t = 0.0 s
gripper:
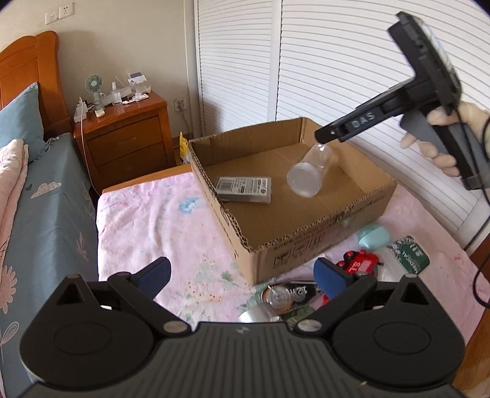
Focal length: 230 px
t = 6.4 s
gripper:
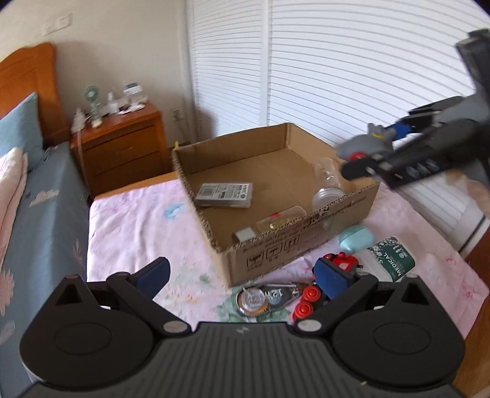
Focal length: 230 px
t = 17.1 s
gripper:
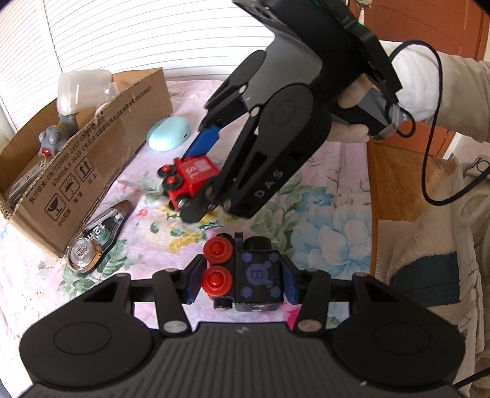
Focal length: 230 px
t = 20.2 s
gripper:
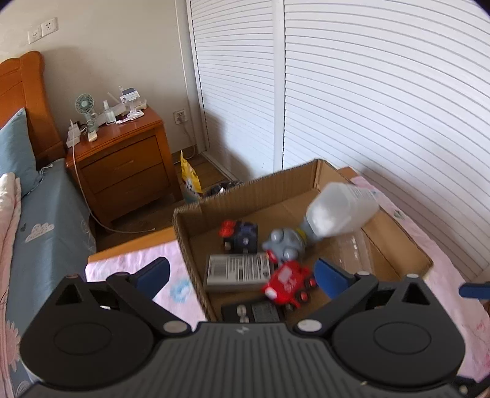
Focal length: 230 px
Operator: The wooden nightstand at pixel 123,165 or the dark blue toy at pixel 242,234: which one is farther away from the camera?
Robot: The wooden nightstand sits farther back.
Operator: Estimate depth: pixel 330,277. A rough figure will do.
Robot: About 11cm.
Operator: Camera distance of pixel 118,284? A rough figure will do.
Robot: Roughly 8cm.
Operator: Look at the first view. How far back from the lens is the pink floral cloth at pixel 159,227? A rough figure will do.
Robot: About 32cm.
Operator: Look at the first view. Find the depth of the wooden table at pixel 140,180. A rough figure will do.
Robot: The camera is 41cm from the wooden table at pixel 140,180.
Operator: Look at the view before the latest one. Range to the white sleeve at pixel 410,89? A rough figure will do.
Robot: Roughly 15cm.
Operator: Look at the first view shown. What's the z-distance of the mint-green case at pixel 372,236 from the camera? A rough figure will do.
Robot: Around 28cm.
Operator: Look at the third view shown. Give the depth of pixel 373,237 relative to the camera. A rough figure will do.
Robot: About 16cm from the camera.
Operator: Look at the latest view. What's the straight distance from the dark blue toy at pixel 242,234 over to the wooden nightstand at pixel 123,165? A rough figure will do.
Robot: Estimated: 84cm.
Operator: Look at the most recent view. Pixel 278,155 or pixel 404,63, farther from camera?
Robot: That would be pixel 278,155.
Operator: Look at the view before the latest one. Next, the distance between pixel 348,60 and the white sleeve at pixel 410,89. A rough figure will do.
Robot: Around 12cm, point to point.
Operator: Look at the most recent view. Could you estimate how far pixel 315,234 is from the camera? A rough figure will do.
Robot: 26cm.
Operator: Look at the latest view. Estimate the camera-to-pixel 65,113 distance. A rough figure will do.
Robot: 86cm from the camera.
